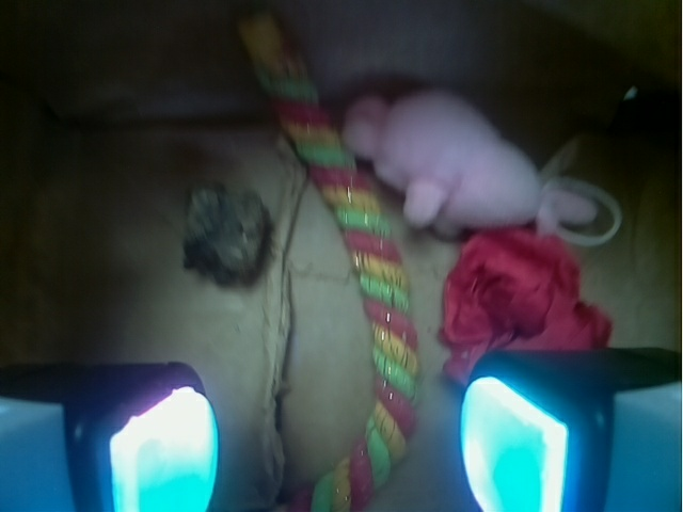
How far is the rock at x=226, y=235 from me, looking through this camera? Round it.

12 cm

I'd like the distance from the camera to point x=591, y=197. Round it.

14 cm

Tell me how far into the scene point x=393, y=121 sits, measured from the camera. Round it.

14 cm

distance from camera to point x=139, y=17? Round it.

10 cm

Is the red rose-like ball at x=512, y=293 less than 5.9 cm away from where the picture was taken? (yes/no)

no

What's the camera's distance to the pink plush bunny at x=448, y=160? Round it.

13 cm

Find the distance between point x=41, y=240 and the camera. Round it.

13 cm

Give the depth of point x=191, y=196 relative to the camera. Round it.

12 cm

